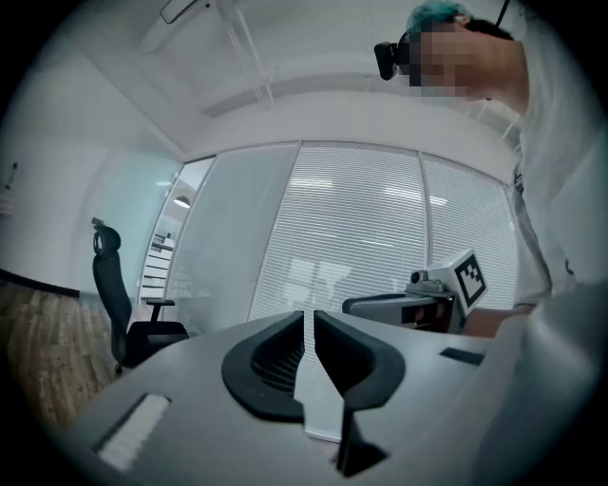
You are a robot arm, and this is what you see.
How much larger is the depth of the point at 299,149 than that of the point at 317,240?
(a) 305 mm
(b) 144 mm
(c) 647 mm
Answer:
a
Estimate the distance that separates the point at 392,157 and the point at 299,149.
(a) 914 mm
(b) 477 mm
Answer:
a
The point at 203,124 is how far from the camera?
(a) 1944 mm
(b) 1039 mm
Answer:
a
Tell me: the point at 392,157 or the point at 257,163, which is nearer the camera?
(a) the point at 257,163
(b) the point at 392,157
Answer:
b
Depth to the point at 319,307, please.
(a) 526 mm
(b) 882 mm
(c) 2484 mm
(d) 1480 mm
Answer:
b
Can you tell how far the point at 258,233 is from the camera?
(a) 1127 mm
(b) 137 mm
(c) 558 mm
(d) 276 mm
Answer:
a
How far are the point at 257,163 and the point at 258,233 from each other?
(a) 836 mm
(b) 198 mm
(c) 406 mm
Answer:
a
